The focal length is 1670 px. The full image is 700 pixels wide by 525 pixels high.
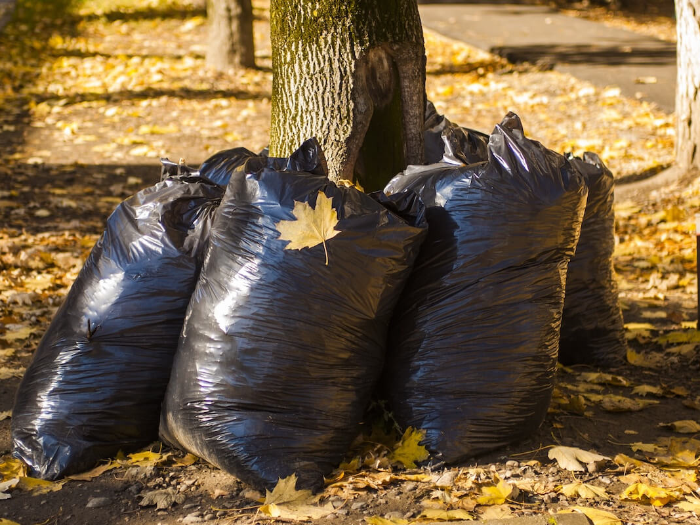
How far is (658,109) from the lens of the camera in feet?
53.0

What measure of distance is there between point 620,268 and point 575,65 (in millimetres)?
11814

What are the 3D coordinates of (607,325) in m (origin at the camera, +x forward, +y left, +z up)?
(6.75, -1.04, -0.26)

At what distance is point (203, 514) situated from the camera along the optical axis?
4531 mm

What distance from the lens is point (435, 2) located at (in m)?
36.7

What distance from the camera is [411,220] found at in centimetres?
491

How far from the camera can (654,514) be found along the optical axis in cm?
442

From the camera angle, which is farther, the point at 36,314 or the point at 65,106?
the point at 65,106

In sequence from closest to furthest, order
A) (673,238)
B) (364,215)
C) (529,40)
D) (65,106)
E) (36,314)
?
(364,215), (36,314), (673,238), (65,106), (529,40)

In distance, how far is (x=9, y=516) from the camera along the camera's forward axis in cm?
459

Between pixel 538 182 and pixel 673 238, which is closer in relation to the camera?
pixel 538 182

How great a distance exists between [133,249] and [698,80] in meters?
6.95

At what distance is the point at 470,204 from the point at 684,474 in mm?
1010

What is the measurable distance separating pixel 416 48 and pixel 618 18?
2680cm

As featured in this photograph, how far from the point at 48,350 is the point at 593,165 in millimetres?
2297

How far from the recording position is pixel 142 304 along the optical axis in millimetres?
5164

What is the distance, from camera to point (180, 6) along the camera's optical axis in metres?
34.6

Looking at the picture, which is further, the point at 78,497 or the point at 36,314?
the point at 36,314

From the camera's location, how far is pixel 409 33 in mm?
6058

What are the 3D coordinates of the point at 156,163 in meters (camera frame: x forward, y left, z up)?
(13.86, 1.61, 0.83)

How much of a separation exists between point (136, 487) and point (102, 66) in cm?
1769

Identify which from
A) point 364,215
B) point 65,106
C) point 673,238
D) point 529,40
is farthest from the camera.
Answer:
point 529,40

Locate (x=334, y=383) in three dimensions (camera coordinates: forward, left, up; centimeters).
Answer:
(472, 4, -34)
